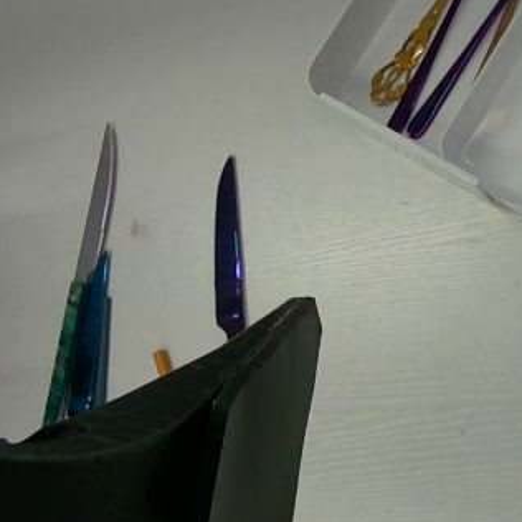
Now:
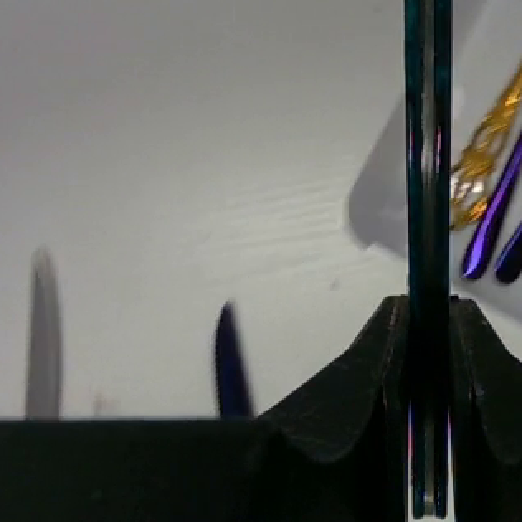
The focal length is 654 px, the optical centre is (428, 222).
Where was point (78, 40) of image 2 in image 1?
out of view
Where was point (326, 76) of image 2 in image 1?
[314, 9]
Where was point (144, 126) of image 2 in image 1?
[192, 42]
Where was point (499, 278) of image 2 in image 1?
[410, 133]
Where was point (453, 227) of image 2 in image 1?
[383, 102]
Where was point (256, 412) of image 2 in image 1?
[241, 229]
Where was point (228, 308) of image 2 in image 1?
[230, 160]
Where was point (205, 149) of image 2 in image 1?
[230, 56]
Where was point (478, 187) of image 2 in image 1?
[403, 75]
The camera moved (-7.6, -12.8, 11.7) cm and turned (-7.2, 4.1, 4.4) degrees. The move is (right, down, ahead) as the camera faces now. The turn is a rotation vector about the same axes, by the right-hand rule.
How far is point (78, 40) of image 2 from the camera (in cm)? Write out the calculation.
In image 1: out of view, so can't triangulate
Depth by eye ≈ 34.4 cm
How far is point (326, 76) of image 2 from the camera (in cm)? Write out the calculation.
In image 1: (314, 9)
Lens distortion: small
With the camera's turn undone = (314, 9) rotated by (7.2, -4.1, -4.4) degrees = (237, -79)
Disparity in y = -79 - 76 = -155 px
Pixels from centre = -79 - 222 = -301 px
Depth = (focal length * move down - pixels from centre * move ahead) / disparity = (654 * (-12.8) - (-301) * 11.7) / (-155) = (-8371.2 - (-3521.7)) / (-155) = -4849.5 / (-155) = 31.3 cm
